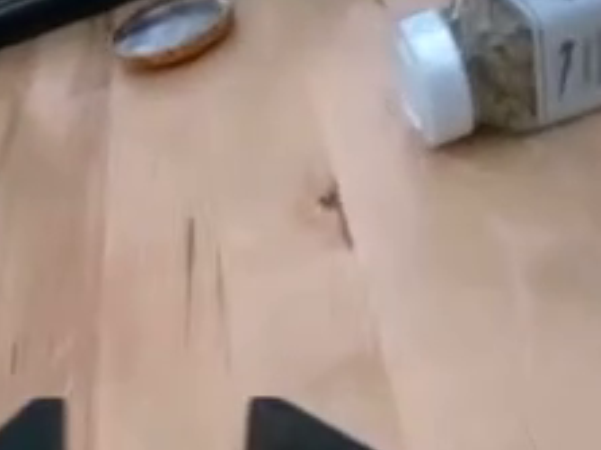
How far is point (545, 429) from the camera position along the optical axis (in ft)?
0.767

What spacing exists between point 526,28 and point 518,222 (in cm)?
5.9

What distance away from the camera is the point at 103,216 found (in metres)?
0.342

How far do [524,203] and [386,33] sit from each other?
12.0 centimetres

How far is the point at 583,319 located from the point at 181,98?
0.658ft

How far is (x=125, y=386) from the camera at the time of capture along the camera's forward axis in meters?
0.273

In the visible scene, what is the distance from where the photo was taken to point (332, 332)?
0.891 ft

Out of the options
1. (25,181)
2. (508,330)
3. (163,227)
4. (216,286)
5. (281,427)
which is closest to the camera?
(281,427)

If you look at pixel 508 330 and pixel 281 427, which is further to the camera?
pixel 508 330

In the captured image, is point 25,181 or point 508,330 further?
point 25,181

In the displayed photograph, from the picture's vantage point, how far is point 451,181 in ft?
1.019

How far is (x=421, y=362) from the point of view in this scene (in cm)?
25.7

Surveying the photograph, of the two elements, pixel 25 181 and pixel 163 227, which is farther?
pixel 25 181

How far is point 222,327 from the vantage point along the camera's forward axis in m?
0.283

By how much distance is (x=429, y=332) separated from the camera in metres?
0.264

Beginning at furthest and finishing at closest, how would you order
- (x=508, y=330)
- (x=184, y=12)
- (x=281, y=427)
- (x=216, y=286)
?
(x=184, y=12), (x=216, y=286), (x=508, y=330), (x=281, y=427)

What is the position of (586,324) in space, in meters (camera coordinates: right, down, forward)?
(0.073, 0.027, 0.256)

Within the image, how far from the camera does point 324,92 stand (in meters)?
0.366

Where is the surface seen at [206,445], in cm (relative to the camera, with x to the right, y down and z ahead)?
(-2.7, 6.3, 24.9)

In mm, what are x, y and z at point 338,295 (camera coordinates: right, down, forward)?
(10, 22, 283)

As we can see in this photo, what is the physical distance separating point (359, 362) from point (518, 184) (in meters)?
0.082

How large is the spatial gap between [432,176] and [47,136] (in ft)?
0.595

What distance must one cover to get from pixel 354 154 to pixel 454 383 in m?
0.109
